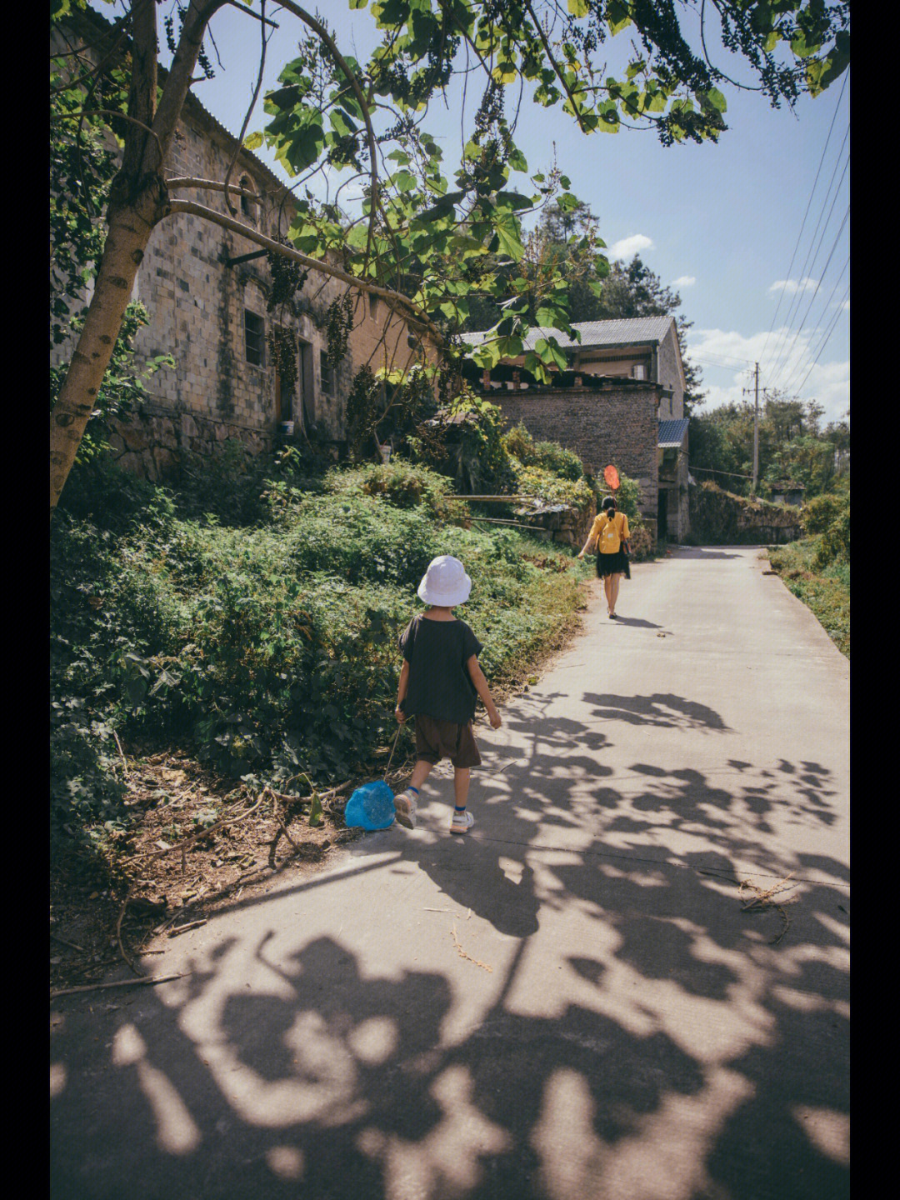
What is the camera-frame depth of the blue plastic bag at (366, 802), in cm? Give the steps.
Opposite edges: (372, 782), (372, 830)
True size parallel to the image plane ≈ 27.9 cm
Apparent size = 830 - 782 = 48 px
Focal length ≈ 720 px
Depth = focal length · true size / apparent size = 720 · 27.9 / 48 = 418.5 cm
